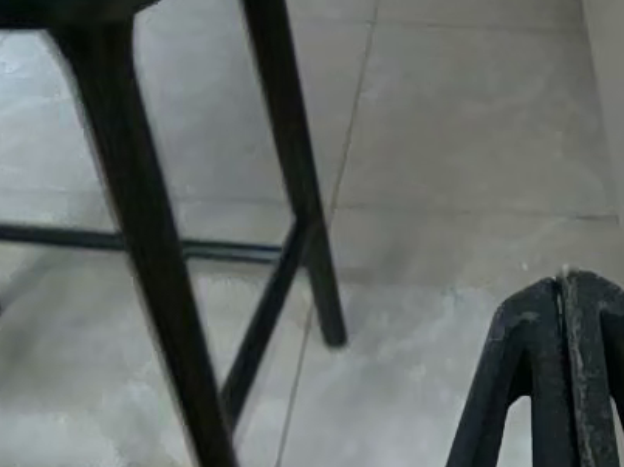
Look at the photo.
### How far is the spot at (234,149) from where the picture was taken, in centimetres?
148.5 cm.

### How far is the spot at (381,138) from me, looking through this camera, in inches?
58.9 in.

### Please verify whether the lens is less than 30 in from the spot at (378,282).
No.

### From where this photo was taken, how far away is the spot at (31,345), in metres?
1.152 m.

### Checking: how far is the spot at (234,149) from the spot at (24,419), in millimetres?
560 mm.

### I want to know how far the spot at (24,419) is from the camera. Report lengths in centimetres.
105.6 cm.

